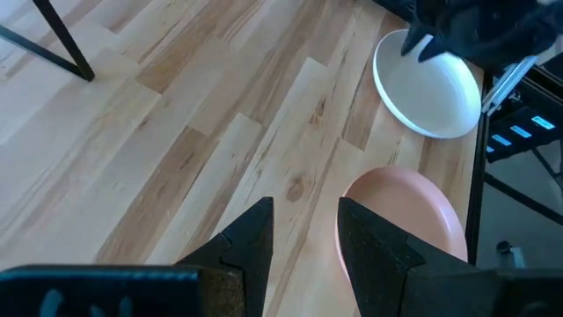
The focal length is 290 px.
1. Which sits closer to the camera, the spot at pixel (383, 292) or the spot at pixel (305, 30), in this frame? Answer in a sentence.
Of the spot at pixel (383, 292) and the spot at pixel (305, 30), the shallower in depth is the spot at pixel (383, 292).
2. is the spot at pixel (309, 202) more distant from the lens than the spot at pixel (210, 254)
yes
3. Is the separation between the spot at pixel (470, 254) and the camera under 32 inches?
yes
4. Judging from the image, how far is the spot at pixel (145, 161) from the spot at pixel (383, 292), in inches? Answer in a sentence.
A straight line from the spot at pixel (145, 161) to the spot at pixel (383, 292) would be 11.8 inches long.
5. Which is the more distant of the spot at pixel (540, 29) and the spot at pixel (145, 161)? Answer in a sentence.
Of the spot at pixel (540, 29) and the spot at pixel (145, 161), the one farther from the camera is the spot at pixel (145, 161).
